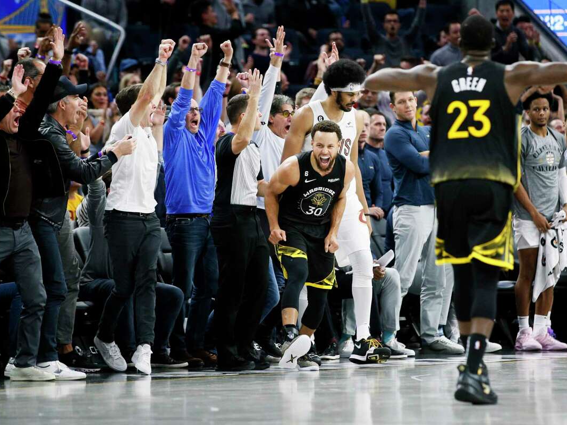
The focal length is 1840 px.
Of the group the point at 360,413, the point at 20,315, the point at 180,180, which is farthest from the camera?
the point at 180,180

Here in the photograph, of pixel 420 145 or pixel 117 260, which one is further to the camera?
pixel 420 145

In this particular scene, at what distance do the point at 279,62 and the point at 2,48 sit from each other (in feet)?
25.6

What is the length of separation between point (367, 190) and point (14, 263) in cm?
724

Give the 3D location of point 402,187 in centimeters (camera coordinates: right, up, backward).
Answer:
(110, 23, -1709)

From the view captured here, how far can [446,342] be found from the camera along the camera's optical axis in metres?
17.0

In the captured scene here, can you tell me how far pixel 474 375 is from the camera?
9.53 metres

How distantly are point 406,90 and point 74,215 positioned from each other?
24.3 feet

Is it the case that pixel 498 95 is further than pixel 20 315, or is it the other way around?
pixel 20 315

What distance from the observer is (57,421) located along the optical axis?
28.4ft

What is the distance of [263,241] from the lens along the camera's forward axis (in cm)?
1419

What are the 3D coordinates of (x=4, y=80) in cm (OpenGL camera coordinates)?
(-283, 134, -1867)

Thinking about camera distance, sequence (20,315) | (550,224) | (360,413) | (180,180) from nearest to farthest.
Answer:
(360,413) → (20,315) → (180,180) → (550,224)

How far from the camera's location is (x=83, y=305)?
49.1ft

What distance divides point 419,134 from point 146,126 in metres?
3.95

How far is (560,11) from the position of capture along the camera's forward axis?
99.6 ft

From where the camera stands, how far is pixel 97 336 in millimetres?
14009

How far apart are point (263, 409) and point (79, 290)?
19.3ft

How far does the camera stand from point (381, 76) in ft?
34.1

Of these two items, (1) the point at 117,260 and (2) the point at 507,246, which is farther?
(1) the point at 117,260

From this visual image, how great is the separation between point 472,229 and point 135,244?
4124 millimetres

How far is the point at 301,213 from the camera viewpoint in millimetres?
13992

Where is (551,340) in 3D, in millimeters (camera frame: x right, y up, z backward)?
(2572, -1227, -17673)
